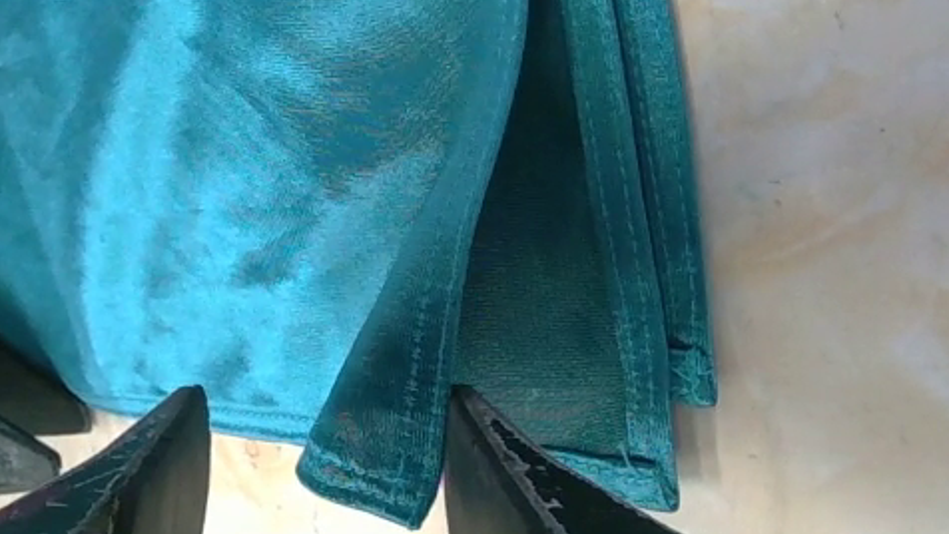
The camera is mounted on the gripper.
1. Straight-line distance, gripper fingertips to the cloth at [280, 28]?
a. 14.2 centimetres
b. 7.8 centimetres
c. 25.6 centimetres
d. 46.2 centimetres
b
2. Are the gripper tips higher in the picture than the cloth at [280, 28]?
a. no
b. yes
a
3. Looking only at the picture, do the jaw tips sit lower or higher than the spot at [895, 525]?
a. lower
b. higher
b
